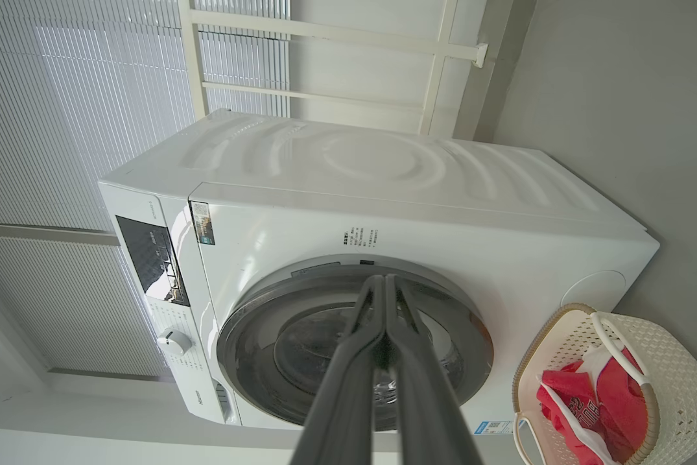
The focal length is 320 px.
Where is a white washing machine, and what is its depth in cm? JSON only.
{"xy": [270, 208], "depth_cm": 43.2}
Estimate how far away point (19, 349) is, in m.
1.93
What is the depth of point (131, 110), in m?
1.34
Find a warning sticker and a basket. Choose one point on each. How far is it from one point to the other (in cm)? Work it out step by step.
Warning sticker: pixel (362, 235), depth ≈ 45.3 cm
Basket: pixel (682, 394), depth ≈ 34.6 cm
Offset across the image ≈ 41.3 cm
Depth offset = 45.3 - 34.6 = 10.7 cm
Total distance = sqrt(offset across the image^2 + depth offset^2) = sqrt(41.3^2 + 10.7^2) = 42.7 cm
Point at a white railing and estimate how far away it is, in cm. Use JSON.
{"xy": [440, 47], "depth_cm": 112.6}
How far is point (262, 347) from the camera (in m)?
0.56
